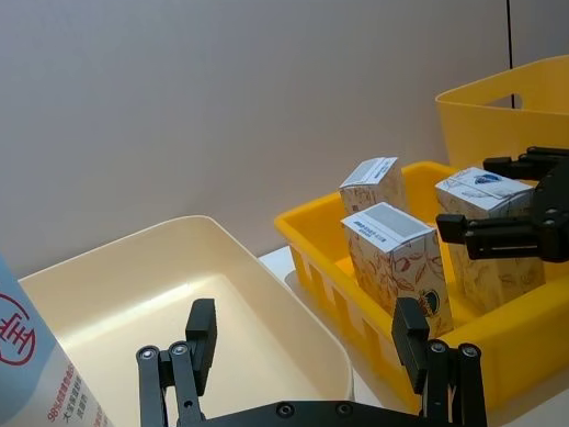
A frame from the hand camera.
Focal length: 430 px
In the real scene, the cream bin at column 237, row 284 and point column 206, row 339 are separated by 25.2 centimeters, point to point.
The distance from the camera to the cream bin at column 237, row 284 is 41.7 centimeters.
The nearer to the camera, of point column 206, row 339 and point column 419, row 189, is point column 206, row 339.
The depth of point column 40, row 298 is 42.6 centimeters.
Point column 277, row 256 appears at a camera distance of 50.7 centimeters.
Point column 175, row 366 is at a depth of 15.2 centimeters.
